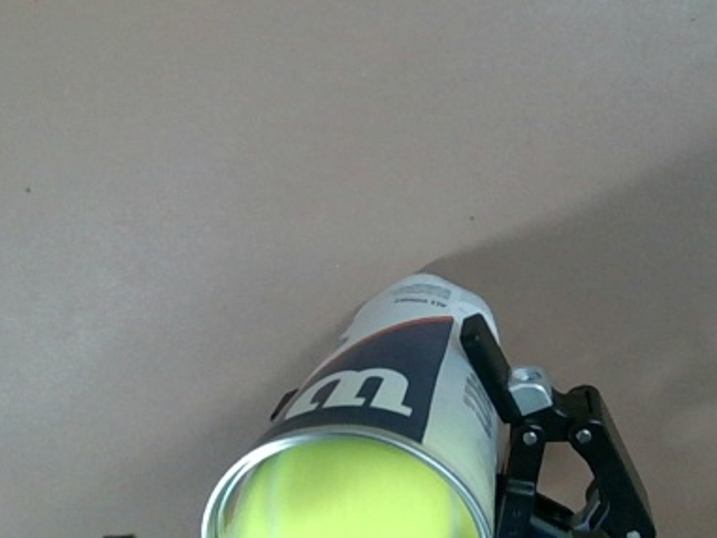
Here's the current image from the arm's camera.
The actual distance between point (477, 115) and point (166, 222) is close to 172 millimetres.
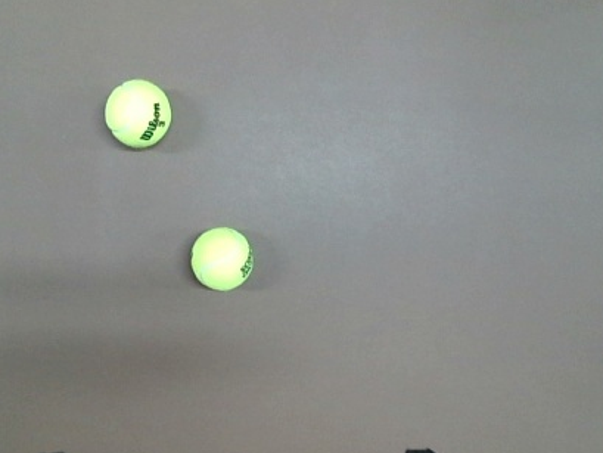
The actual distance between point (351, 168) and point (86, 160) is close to 299 millimetres.
